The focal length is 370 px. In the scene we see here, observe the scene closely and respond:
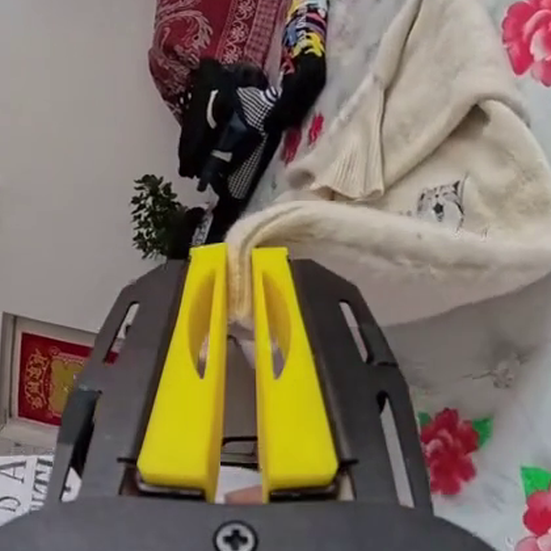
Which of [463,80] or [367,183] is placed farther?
[367,183]

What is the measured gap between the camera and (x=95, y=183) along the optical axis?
205.8 cm

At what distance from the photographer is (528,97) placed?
0.302m

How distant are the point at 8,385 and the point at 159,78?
8.147ft

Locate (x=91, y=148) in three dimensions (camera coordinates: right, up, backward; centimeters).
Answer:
(-111.8, 77.7, -199.6)

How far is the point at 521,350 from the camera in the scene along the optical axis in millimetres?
279

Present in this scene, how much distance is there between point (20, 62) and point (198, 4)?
1.207m

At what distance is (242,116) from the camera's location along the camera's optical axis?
3.710 ft

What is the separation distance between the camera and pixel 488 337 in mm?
315

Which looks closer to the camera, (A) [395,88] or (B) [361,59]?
(A) [395,88]

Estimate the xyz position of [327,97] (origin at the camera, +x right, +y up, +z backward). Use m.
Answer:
(0.132, 0.418, -0.819)

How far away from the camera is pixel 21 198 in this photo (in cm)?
192.9

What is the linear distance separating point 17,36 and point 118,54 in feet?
2.293

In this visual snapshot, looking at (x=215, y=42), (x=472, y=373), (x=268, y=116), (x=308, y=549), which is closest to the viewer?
(x=308, y=549)

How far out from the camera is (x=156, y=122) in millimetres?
2084

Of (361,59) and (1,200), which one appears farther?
(1,200)

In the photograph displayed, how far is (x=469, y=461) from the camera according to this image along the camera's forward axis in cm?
29.3

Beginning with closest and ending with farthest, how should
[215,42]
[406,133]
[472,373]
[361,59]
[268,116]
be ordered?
1. [472,373]
2. [406,133]
3. [361,59]
4. [268,116]
5. [215,42]

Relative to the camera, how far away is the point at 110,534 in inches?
1.75

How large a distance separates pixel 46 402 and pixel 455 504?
2994mm

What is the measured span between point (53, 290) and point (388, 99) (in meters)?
2.347

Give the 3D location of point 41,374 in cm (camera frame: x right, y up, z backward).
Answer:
(-173.8, -77.5, -237.3)

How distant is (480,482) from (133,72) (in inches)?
95.65
